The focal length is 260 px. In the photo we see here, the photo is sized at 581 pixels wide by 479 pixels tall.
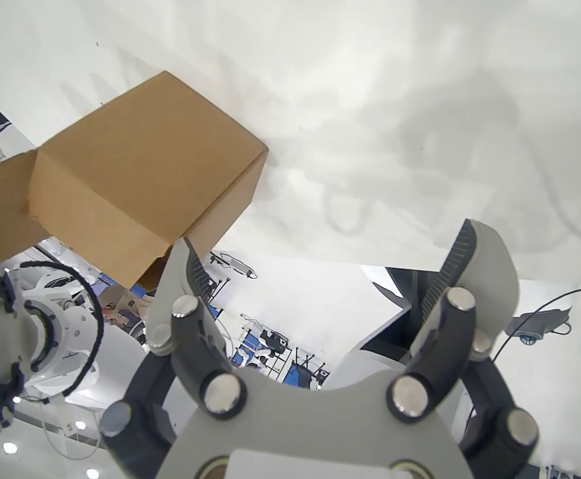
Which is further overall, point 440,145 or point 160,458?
point 440,145

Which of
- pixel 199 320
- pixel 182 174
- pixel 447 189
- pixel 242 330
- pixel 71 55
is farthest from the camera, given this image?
pixel 242 330

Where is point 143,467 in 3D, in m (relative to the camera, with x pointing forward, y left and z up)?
(0.060, 0.034, -0.053)

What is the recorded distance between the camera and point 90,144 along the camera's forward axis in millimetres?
123

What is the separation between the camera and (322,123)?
0.392 ft

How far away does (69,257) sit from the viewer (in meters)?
1.843

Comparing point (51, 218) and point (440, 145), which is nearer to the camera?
point (440, 145)

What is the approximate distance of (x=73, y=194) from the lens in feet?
0.403

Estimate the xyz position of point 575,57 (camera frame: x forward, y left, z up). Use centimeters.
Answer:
(5.6, -7.9, 5.1)

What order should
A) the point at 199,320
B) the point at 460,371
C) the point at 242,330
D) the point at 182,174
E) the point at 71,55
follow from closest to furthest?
the point at 460,371 < the point at 199,320 < the point at 182,174 < the point at 71,55 < the point at 242,330

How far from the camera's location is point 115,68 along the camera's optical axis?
6.83 inches

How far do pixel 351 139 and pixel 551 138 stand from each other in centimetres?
7.4

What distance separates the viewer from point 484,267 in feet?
0.246

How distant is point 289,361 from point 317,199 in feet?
14.869

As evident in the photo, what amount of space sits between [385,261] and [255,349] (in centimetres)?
443.8

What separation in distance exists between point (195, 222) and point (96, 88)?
0.187 metres

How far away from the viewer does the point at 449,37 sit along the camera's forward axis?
2.72 inches

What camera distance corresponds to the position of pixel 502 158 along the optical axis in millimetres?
87

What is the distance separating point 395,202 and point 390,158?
28mm

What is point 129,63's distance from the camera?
162 mm

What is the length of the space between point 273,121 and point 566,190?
0.132 metres

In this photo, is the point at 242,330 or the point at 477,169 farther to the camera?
the point at 242,330

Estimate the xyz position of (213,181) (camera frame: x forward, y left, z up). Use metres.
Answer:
(0.137, 0.039, 0.031)
